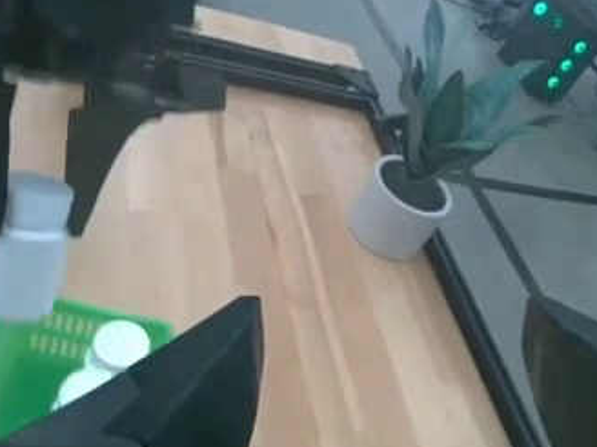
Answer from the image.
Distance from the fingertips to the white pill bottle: 24.5cm.
